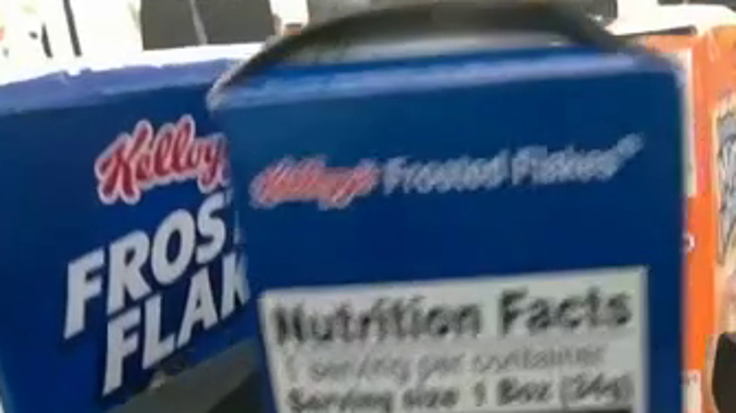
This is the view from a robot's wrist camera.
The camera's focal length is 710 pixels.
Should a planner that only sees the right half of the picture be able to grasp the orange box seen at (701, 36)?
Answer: yes
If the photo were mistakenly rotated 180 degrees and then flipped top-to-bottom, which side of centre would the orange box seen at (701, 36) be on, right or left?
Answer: left
